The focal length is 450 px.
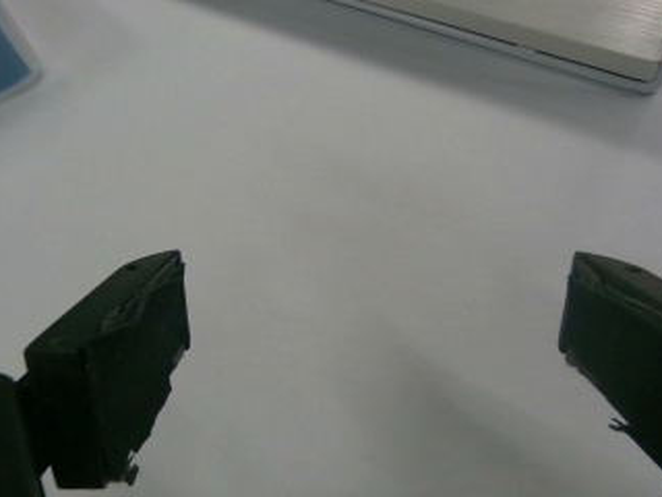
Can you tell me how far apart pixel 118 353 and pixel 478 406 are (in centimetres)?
10.6

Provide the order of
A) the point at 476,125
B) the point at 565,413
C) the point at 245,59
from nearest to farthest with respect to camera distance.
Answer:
1. the point at 565,413
2. the point at 476,125
3. the point at 245,59

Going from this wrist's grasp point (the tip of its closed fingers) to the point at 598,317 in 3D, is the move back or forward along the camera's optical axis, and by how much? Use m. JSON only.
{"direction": "back", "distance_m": 0.033}

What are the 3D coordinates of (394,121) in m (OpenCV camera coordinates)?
(0.029, -0.058, 0.205)

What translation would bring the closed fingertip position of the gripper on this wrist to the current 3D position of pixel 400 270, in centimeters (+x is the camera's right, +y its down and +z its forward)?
(1.5, 0.1, 5.0)

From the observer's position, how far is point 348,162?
19.4 centimetres

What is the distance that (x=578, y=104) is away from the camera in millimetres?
199

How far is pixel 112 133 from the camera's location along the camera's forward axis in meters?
0.218

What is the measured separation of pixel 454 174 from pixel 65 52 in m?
0.235

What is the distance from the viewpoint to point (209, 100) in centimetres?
22.6

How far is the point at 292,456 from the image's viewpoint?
132mm

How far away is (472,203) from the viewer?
17.6cm

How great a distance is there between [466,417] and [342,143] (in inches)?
4.84

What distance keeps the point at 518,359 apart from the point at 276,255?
3.59 inches

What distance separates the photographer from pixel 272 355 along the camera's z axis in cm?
14.9

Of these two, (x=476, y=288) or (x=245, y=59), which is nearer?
(x=476, y=288)

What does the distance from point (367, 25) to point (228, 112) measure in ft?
0.313

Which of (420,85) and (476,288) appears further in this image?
(420,85)

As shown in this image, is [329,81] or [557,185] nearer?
[557,185]

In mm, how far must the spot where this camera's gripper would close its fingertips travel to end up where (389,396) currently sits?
48

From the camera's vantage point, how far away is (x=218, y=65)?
242 mm

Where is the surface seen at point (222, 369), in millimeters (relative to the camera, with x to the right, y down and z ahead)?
(-36, 40, 148)

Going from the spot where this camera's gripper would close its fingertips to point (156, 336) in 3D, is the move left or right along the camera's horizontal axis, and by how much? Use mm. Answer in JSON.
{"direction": "left", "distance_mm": 40}

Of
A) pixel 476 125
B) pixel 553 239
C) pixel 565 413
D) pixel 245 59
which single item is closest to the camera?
pixel 565 413

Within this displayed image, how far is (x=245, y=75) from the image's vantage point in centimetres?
23.4

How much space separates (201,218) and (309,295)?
0.058 m

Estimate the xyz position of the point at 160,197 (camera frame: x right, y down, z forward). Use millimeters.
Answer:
(-73, -22, 192)
